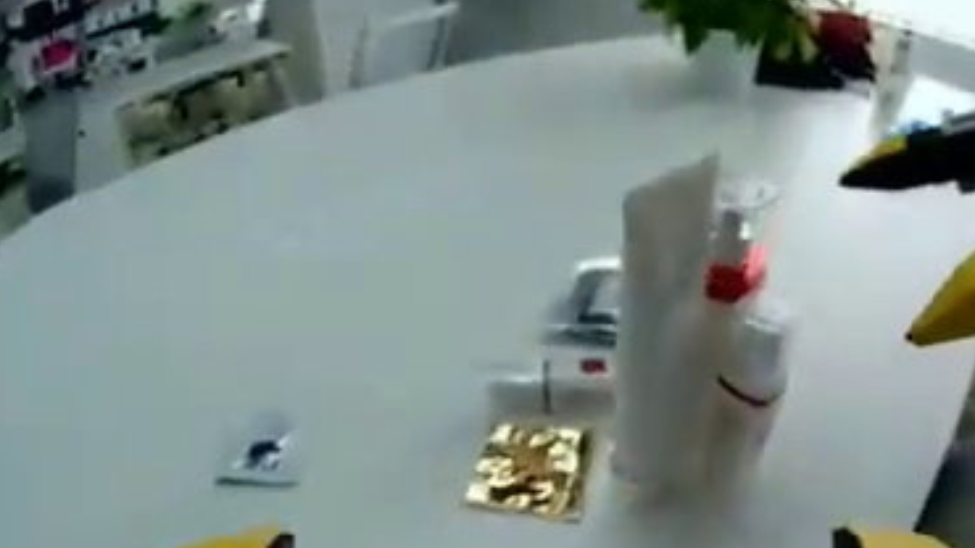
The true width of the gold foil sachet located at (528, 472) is 64 millimeters.
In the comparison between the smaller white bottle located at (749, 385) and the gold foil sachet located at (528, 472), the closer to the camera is the smaller white bottle.
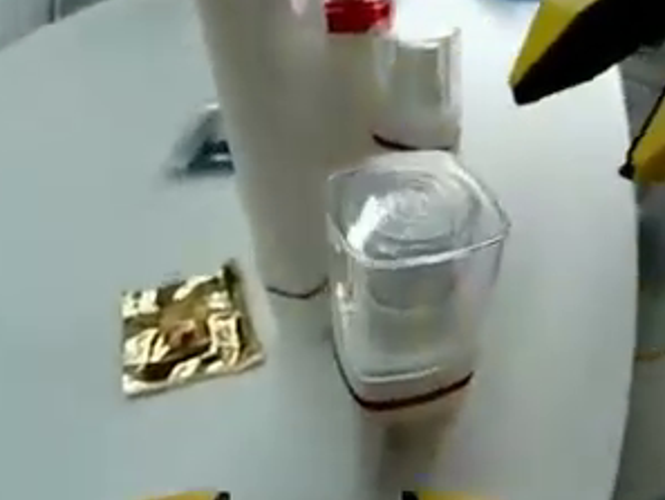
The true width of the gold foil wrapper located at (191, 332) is 61 millimeters.
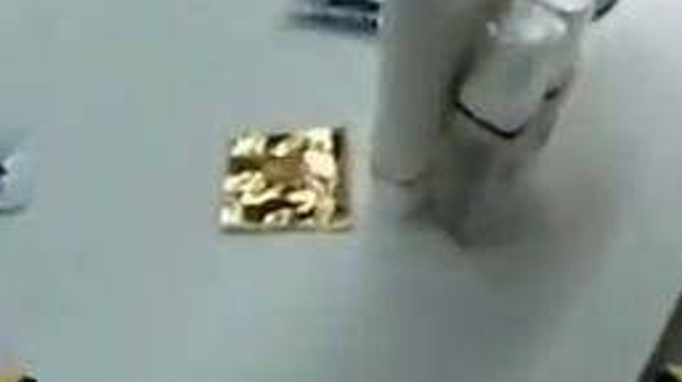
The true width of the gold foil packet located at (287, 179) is 64 millimeters.
